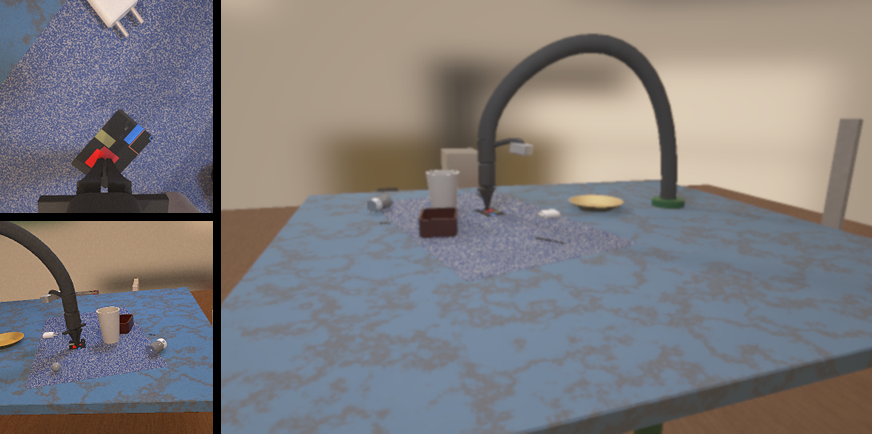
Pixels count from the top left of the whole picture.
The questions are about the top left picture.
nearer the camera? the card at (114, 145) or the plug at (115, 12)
The plug, it seems.
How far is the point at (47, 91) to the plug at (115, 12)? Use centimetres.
About 10.1cm apart.
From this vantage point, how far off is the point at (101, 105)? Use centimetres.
The camera is 14.8cm from the point at (101, 105).
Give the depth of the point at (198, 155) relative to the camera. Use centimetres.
Approximately 16.4cm.
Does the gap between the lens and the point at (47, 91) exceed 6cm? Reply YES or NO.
YES
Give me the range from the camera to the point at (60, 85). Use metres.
It's about 0.142m away.
